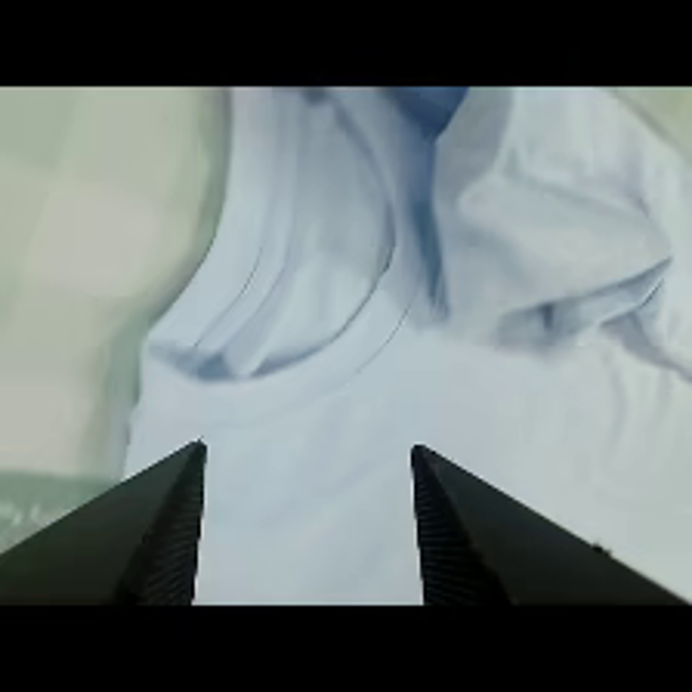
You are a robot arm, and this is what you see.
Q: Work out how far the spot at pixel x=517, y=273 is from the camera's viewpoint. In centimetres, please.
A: approximately 39.9 cm
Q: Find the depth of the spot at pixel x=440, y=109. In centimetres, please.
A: approximately 33.8 cm
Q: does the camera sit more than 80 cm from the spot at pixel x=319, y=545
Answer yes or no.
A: no
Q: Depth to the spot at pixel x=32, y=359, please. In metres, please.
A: approximately 0.271 m
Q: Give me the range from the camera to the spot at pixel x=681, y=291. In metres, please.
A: approximately 0.492 m
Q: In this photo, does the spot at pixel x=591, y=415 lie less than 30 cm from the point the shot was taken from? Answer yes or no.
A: no
